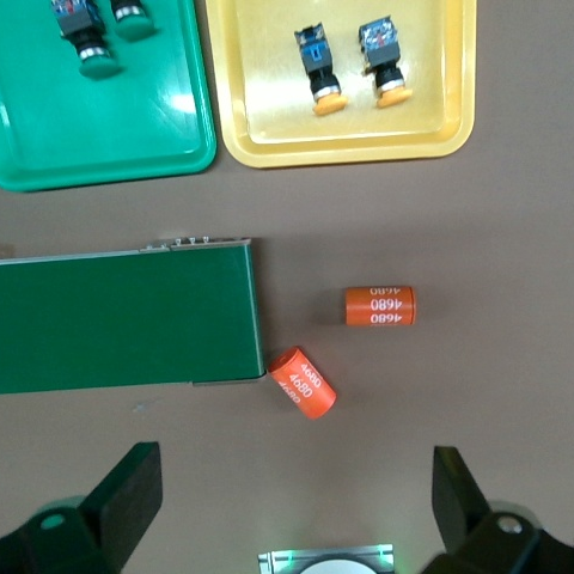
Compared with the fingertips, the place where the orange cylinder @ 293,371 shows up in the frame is higher.
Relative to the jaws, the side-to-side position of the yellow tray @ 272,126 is 5 cm left.
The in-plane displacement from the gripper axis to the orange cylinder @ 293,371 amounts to 3 cm left and 8 cm down.
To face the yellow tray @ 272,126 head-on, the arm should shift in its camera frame up.
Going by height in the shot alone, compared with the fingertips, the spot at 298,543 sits lower.
